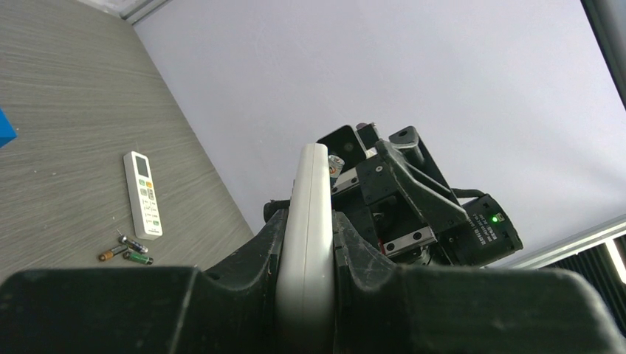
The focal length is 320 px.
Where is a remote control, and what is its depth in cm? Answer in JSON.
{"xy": [312, 185], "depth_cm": 14.1}
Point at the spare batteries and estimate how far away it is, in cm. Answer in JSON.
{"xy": [124, 248], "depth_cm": 43.8}
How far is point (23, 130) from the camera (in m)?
0.389
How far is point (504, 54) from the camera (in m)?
0.739
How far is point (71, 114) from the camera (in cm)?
46.8
